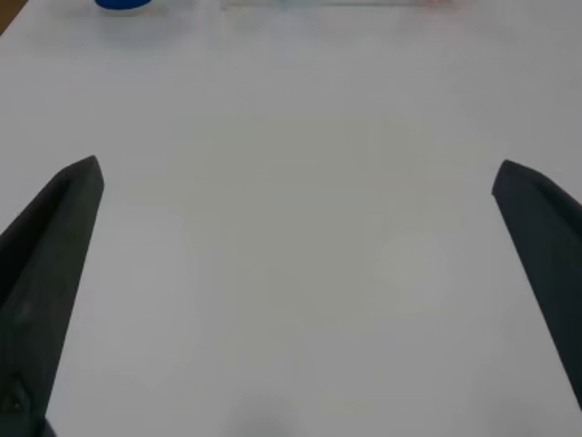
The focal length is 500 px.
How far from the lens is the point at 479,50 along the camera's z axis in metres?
0.442

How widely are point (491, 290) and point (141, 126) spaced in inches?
9.86

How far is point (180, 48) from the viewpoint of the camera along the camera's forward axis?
1.395 feet

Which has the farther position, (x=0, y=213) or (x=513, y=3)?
(x=513, y=3)

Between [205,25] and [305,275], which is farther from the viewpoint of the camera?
[205,25]

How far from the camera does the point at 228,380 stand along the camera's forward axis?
234 mm

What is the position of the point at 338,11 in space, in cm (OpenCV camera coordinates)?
(4.6, -20.1, 48.1)

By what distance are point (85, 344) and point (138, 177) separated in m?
0.117

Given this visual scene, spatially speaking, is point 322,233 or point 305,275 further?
point 322,233

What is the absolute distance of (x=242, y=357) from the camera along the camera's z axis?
24.2 centimetres

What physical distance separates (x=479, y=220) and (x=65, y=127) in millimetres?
285

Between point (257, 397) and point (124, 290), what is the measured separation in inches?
3.56

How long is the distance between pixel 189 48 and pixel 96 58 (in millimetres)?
79

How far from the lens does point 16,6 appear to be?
6.490 ft

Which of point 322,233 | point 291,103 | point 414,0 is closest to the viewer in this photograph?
point 322,233

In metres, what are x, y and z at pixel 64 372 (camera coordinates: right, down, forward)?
(-0.106, 0.072, 0.230)

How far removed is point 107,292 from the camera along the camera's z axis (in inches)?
10.26

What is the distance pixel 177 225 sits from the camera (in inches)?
11.56

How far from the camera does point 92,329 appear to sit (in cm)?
24.6

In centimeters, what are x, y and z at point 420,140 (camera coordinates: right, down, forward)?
(9.1, -5.6, 35.7)

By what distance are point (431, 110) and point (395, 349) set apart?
0.666 ft

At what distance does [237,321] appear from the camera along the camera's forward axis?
25.4 centimetres

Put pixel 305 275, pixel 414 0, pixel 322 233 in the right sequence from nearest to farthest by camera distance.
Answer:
pixel 305 275, pixel 322 233, pixel 414 0
